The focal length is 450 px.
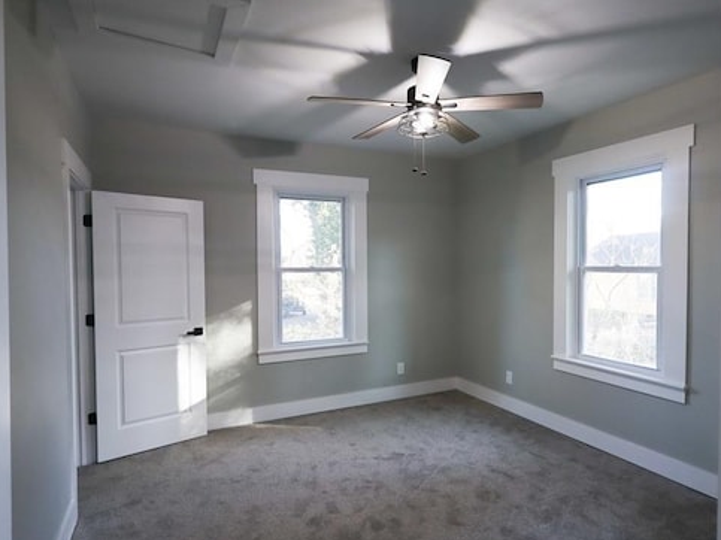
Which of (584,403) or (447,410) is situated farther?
(447,410)

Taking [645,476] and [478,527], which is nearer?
[478,527]

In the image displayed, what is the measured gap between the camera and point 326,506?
268cm

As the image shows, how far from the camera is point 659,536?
2244mm

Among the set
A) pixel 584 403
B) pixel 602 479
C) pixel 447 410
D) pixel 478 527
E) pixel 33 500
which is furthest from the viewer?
pixel 447 410

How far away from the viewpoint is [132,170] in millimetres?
3733

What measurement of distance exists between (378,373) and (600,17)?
352cm

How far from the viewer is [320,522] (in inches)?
98.9

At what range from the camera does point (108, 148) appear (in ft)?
12.0

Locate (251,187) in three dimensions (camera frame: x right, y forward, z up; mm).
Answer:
(-947, 4117, 726)

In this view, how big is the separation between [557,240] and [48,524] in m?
3.66

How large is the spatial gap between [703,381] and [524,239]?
1.79m

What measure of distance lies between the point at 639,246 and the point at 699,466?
1.48m

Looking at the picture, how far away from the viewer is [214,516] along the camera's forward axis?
103 inches

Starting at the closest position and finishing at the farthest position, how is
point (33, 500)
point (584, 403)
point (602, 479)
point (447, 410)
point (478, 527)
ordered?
point (33, 500) → point (478, 527) → point (602, 479) → point (584, 403) → point (447, 410)

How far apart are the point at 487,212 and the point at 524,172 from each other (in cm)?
61

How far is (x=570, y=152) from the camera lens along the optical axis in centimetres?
355

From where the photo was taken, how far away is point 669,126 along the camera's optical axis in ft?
9.33

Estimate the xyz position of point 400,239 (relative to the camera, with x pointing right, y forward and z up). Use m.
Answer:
(0.43, 4.73, 0.32)

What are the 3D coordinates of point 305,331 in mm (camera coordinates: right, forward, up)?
(-521, 4424, -599)

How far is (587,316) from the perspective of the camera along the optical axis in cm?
354

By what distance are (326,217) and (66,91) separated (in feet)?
7.46

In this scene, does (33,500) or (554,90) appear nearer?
(33,500)
